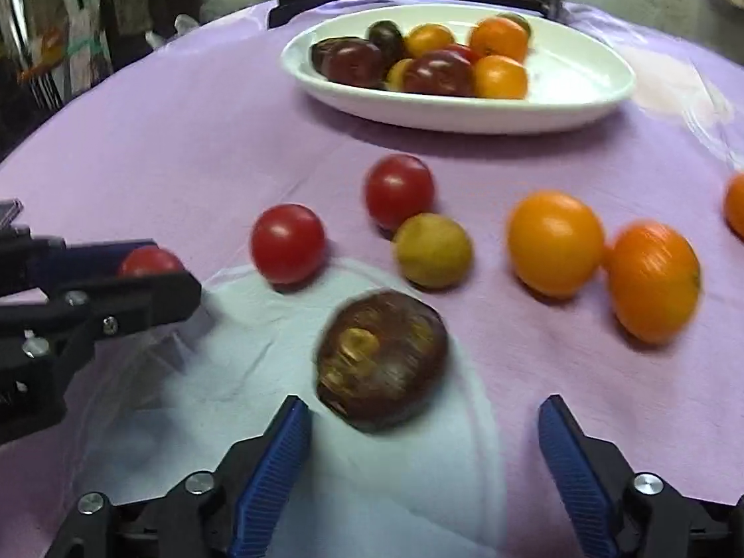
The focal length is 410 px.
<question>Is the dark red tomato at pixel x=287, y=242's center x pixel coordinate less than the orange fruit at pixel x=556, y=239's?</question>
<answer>yes</answer>
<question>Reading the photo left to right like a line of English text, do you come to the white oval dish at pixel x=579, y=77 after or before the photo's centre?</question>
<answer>after</answer>
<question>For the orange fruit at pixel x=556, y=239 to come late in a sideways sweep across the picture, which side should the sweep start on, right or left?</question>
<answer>left</answer>
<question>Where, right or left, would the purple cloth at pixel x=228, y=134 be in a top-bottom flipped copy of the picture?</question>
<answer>left</answer>
